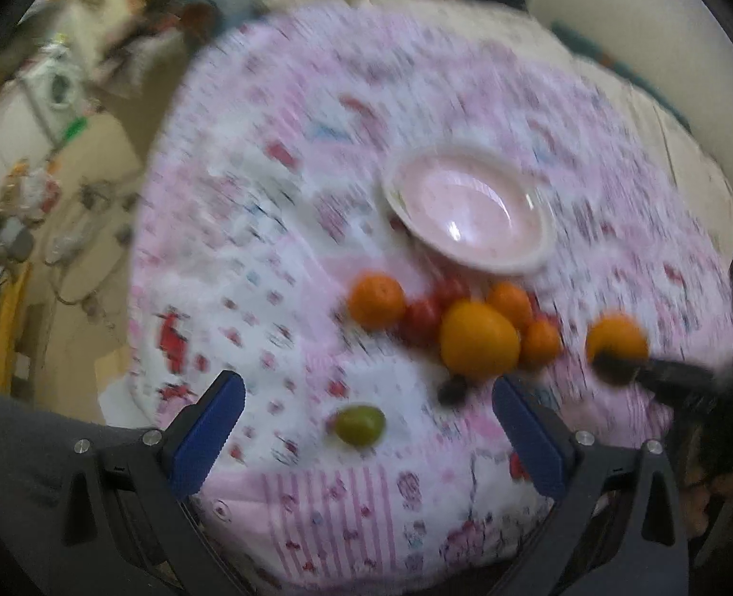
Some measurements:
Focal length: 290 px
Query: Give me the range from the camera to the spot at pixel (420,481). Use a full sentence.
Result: Relative to the camera, the spot at pixel (420,481) sits at a depth of 0.170 metres.
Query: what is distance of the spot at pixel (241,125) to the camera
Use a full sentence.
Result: The camera is separated from the spot at pixel (241,125) by 0.287 metres.
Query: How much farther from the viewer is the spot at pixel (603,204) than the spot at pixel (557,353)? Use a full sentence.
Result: The spot at pixel (603,204) is more remote from the camera than the spot at pixel (557,353) by 0.113 metres.
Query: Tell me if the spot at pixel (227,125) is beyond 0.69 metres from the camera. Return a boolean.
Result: false
